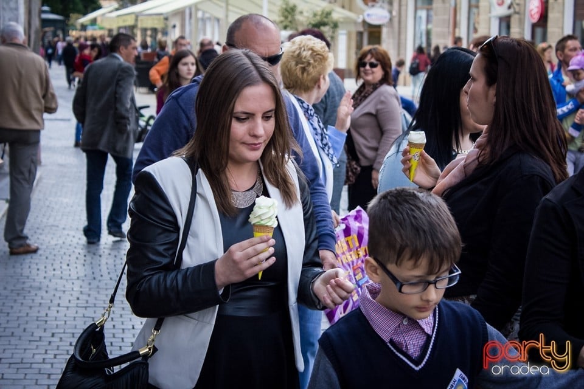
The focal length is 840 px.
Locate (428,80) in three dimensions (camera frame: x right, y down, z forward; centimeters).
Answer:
(63, -53, 391)

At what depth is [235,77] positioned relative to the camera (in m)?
2.76

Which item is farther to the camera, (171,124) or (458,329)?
(171,124)

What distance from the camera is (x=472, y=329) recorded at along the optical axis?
7.72ft

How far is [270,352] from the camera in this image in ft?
9.18

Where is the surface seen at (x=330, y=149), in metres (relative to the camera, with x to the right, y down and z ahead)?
(0.21, -0.25, 4.65)

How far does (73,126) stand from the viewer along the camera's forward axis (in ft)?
68.7

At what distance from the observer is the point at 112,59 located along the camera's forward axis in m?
8.95

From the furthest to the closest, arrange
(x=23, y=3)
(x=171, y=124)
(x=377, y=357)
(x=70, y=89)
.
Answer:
(x=70, y=89)
(x=23, y=3)
(x=171, y=124)
(x=377, y=357)

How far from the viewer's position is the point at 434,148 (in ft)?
12.7

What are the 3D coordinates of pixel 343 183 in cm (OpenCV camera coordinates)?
(39, -8, 645)

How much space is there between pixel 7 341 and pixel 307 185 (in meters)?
3.40

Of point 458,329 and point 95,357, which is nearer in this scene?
point 458,329

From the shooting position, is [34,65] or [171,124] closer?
[171,124]

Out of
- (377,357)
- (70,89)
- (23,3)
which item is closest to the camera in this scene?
(377,357)

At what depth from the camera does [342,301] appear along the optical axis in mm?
2688

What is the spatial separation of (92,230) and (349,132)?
3.12 meters

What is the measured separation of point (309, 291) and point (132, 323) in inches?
144

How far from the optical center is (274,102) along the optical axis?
2.87m

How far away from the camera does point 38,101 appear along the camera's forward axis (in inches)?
338

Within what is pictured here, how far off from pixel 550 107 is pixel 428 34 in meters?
37.2

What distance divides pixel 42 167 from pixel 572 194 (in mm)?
12688

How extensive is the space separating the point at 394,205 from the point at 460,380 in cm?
50
